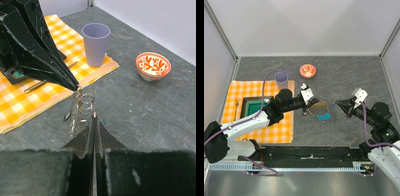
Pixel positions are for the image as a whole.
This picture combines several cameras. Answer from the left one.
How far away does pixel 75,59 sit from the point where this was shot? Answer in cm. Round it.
59 cm
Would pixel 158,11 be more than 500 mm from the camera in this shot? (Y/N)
Y
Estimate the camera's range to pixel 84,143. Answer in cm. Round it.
9 cm
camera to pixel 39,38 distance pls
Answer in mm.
187 mm
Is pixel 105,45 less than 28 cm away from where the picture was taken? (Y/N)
N
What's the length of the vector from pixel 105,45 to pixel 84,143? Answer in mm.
460 mm
